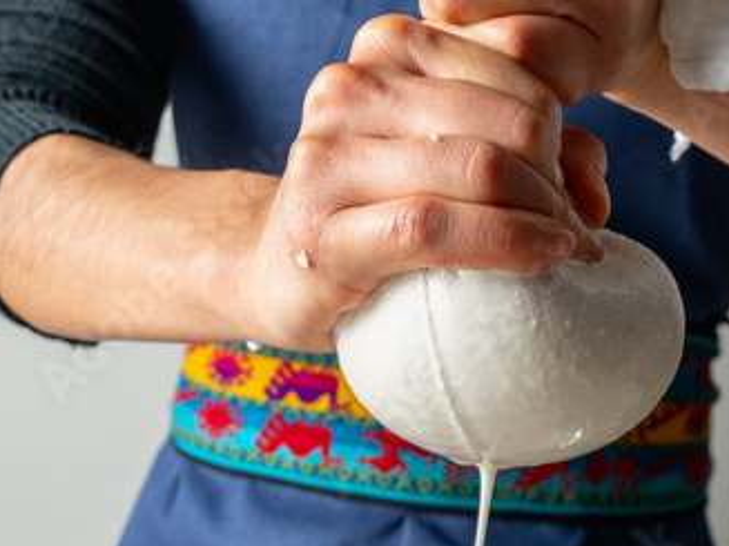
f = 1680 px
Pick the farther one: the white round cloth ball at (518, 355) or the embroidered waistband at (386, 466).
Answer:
That's the embroidered waistband.
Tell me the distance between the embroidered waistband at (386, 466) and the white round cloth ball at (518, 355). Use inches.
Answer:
It comes to 11.0 in.
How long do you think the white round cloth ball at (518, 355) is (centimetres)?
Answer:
around 13.2 cm
